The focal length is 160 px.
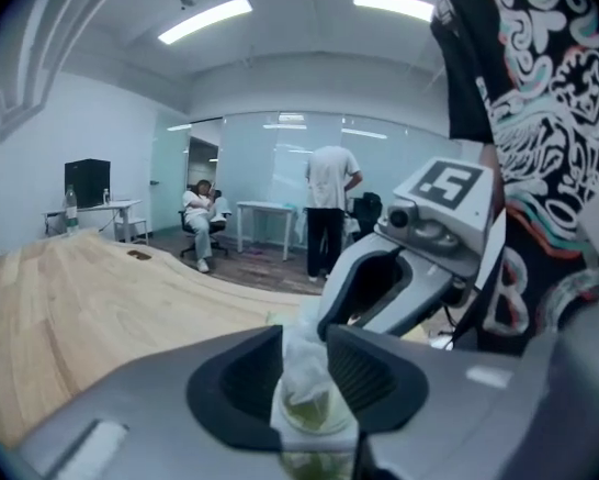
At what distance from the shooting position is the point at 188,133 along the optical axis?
2.896m

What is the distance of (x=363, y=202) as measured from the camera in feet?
7.585

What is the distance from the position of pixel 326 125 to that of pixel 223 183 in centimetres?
224.9

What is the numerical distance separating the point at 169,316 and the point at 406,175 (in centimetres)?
325.5

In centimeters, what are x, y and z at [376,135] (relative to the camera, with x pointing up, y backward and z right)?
(180.7, -242.3, 130.7)

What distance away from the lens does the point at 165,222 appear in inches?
113.71

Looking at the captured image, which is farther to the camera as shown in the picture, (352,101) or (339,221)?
(352,101)

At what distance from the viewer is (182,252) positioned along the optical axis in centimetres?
213.2

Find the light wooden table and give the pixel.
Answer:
[52,312]

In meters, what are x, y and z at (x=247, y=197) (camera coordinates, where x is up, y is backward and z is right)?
(0.824, -3.069, -0.999)

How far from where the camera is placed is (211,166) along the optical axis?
3193mm

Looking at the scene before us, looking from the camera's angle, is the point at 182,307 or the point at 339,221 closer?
the point at 182,307

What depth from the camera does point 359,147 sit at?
252.9cm

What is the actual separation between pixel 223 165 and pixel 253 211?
121.6 cm

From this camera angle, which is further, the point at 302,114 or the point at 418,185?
the point at 302,114

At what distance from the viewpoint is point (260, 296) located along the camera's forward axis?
300mm

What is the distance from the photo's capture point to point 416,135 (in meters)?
2.258

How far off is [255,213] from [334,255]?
177.5 cm
